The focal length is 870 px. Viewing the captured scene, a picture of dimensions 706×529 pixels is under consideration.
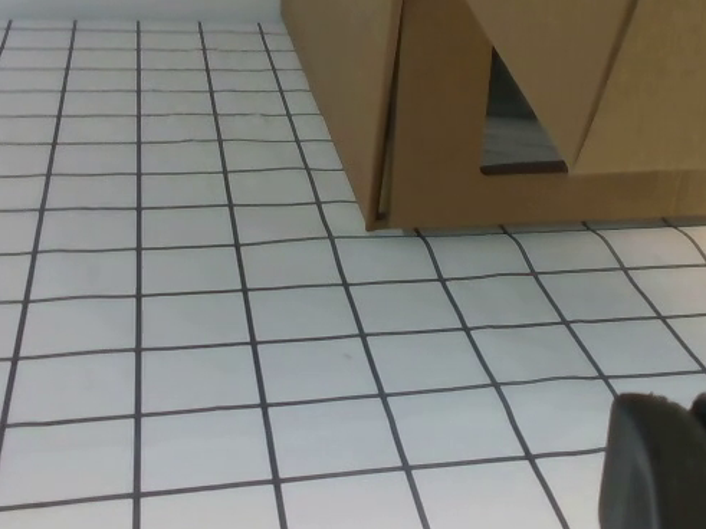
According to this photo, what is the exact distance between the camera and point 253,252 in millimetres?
413

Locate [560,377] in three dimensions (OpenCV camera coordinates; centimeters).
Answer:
(8.4, 4.6, 35.3)

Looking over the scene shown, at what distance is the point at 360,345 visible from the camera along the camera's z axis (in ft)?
1.180

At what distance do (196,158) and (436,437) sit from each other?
9.55 inches

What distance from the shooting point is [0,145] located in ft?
1.590

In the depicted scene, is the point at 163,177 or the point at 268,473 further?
the point at 163,177

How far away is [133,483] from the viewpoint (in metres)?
0.290

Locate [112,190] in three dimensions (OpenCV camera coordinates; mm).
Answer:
(-125, -38, 452)

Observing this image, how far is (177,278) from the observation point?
39.1cm

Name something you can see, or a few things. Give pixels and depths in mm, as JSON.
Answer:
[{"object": "box", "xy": [469, 92], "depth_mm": 393}]

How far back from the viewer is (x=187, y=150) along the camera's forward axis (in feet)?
1.636

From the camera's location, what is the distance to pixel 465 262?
16.49 inches

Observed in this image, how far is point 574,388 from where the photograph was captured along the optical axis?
34.8cm

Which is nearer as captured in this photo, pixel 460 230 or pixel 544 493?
pixel 544 493

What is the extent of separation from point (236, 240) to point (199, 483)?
15.4 cm

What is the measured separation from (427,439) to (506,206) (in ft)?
0.500

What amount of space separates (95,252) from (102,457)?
5.19 inches

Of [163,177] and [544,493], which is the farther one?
[163,177]
